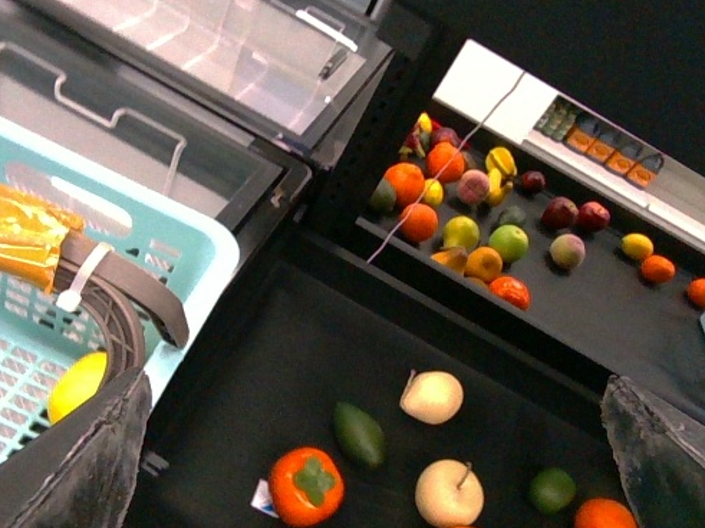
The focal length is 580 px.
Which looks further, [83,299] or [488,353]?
[488,353]

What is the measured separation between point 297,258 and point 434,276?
10.06 inches

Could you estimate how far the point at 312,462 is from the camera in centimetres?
65.7

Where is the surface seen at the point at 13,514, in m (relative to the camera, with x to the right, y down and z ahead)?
(-0.039, 0.029, 0.063)

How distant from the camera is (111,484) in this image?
84mm

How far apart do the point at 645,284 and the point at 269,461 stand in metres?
1.236

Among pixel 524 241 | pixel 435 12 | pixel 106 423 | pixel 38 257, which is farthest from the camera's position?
pixel 524 241

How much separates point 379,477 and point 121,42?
0.783 metres

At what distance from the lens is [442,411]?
0.828m

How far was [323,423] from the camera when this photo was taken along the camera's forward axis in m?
0.780

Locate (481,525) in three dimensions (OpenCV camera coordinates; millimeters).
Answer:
(174, 354, 775)

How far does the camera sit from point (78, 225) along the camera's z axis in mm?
239

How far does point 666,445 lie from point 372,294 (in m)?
0.875

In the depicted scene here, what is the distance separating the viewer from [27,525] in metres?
0.064

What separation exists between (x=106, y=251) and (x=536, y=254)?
4.226 feet

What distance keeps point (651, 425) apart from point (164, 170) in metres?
0.888

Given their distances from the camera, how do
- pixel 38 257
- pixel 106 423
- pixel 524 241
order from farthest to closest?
1. pixel 524 241
2. pixel 38 257
3. pixel 106 423

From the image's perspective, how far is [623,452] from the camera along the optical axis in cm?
9.7

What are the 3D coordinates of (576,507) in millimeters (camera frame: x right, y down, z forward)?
(339, 369, 874)

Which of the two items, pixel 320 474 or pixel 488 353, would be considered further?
pixel 488 353

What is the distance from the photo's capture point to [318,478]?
0.647 m

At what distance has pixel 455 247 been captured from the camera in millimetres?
1102
